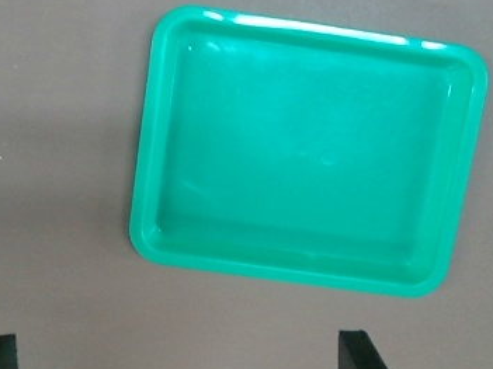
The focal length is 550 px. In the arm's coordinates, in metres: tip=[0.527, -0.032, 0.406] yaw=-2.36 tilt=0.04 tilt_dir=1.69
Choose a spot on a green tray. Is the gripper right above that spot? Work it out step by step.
Green tray: pixel (305, 148)
Going straight down, the gripper lands at: (209, 143)
Gap right in the picture ≈ 0.100 m
Gap up in the picture ≈ -0.005 m
Picture right, in the arm's axes = (cos(yaw), sin(yaw)) = (cos(-2.36), sin(-2.36)) = (-0.710, -0.704)
Picture up, in the arm's axes = (-sin(yaw), cos(yaw)) = (0.704, -0.710)
Move = gap right * picture right + gap up * picture up = 0.100 * (-0.710, -0.704) + (-0.005) * (0.704, -0.710) = (-0.075, -0.067) m
Target = tip + move = (0.527, -0.032) + (-0.075, -0.067) = (0.452, -0.099) m
Distance to move = sqrt((-0.075)^2 + (-0.067)^2) = 0.101 m
Lined up (within 0.02 m)? 0.101 >= 0.02, so no
